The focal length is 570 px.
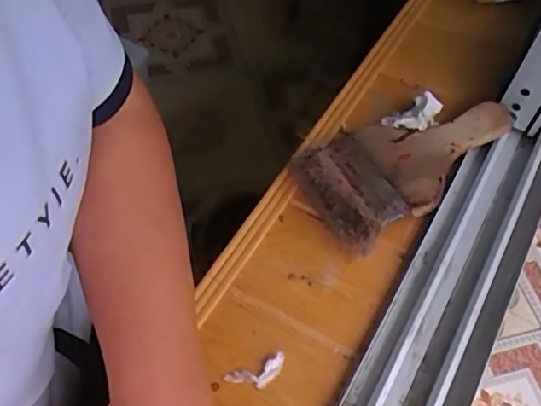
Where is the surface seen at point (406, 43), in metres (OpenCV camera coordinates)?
(0.156, -0.182, 0.649)

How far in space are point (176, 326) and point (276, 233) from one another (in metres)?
0.144

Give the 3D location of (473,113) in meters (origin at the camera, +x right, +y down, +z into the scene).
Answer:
(0.174, -0.077, 0.488)

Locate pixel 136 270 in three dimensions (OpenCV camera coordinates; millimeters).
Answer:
(-77, 39, 327)

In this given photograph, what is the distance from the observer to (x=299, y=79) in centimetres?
182.9

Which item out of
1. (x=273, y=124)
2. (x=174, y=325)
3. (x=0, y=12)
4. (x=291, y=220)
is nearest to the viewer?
(x=0, y=12)

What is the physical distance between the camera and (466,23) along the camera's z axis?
635 millimetres

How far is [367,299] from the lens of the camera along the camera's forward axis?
0.413 metres

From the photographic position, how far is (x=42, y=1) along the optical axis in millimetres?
232

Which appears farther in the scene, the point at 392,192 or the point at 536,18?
the point at 536,18

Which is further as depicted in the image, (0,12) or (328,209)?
(328,209)

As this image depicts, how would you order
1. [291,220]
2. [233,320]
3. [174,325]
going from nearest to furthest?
[174,325]
[233,320]
[291,220]

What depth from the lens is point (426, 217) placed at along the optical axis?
1.444ft

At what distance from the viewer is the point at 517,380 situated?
1.287 meters

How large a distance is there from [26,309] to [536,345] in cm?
134.0

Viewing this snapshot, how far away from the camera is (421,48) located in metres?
0.643

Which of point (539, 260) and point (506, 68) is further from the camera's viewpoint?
point (539, 260)

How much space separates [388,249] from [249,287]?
11.2 centimetres

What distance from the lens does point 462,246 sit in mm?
446

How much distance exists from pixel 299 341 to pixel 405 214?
5.05 inches

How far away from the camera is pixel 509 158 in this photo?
49.6cm

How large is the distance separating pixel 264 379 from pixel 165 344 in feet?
0.294

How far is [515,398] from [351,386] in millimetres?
1064
